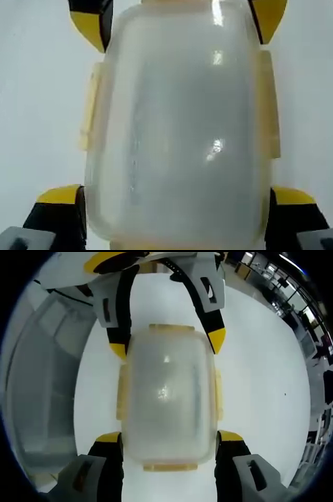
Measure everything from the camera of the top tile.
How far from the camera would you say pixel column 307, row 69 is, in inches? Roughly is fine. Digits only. 6
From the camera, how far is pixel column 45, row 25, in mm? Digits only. 303
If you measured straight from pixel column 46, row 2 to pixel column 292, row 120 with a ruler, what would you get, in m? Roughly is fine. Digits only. 0.50
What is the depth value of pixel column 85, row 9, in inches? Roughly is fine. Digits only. 4
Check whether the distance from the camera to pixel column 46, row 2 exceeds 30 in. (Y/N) N
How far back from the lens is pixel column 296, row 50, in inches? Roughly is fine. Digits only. 6
